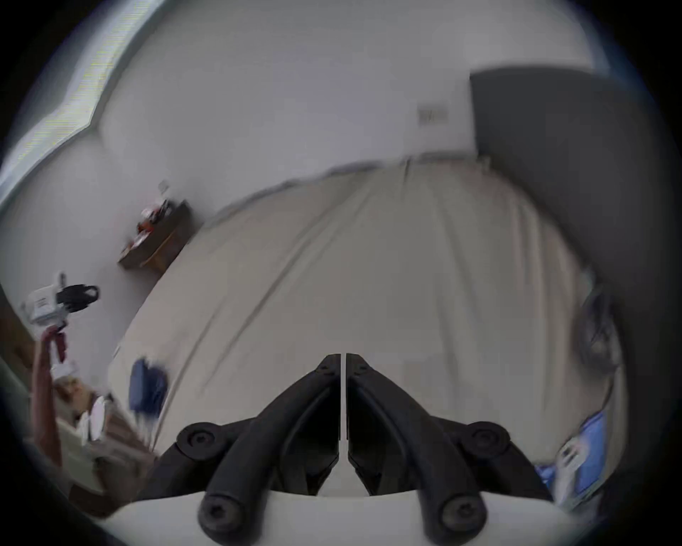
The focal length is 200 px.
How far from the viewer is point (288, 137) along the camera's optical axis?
1019 millimetres

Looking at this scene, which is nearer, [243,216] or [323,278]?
[323,278]

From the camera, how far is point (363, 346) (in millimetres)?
426

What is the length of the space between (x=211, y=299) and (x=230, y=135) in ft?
3.559

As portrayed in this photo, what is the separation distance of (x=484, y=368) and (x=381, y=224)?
0.621 m

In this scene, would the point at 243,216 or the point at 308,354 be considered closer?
the point at 308,354

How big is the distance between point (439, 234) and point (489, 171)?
0.644m

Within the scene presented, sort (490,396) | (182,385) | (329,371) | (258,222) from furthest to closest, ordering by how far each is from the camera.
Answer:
(258,222) > (182,385) > (490,396) > (329,371)

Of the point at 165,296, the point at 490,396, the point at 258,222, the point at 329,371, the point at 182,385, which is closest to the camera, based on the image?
the point at 329,371

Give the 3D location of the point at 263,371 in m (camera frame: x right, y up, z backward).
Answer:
(-0.184, -0.234, -0.425)

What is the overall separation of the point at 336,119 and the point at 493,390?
1.313 m

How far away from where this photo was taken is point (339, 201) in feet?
3.459

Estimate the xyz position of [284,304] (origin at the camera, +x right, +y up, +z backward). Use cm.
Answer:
(-16.5, -9.1, -57.5)

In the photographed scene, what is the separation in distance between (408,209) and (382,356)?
660 millimetres

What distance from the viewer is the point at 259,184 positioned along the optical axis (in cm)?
125.1

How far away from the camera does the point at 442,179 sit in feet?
3.330

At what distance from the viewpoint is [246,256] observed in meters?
0.854

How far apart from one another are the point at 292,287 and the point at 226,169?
116.3 centimetres

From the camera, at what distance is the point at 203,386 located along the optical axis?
1.345ft

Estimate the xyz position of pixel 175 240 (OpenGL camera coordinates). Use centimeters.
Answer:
(-149.5, 29.8, -141.3)

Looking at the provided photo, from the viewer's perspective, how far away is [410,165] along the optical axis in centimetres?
106.6

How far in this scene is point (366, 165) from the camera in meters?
1.109

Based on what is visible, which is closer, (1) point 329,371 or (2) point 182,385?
(1) point 329,371
